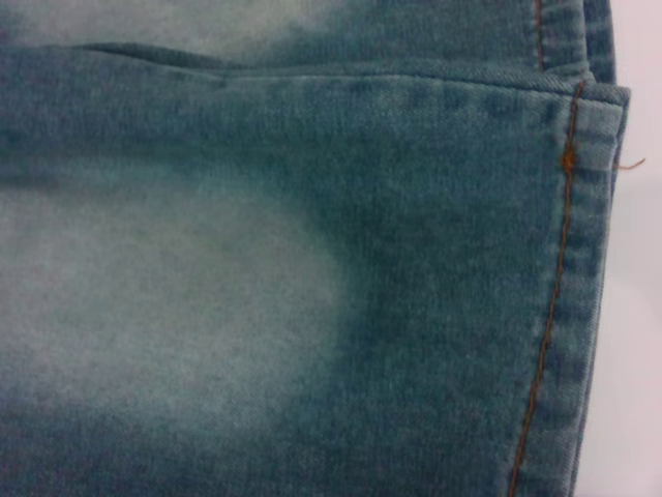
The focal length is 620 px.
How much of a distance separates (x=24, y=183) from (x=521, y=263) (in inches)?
8.04

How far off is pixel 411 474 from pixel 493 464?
0.028 m

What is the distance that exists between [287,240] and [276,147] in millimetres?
36

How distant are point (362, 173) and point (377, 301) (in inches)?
1.90

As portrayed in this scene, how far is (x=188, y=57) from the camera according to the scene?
0.263m

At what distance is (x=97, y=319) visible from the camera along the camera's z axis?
24.9 cm

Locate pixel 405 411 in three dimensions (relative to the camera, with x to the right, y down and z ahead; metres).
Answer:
(0.024, 0.055, 0.216)

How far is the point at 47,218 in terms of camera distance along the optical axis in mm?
265

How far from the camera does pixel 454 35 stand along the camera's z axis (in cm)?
25.1

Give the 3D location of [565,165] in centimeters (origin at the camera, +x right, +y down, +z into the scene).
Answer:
(7.9, -3.0, 21.9)

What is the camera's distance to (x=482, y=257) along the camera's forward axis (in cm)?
22.5

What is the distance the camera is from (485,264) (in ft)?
0.736

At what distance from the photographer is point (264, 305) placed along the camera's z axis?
238 mm

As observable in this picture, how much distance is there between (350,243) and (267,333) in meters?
0.046

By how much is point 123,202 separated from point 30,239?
4.4 cm

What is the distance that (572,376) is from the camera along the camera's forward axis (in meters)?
0.212

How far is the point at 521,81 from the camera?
21.4cm

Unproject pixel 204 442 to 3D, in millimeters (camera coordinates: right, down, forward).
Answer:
(-48, 69, 227)
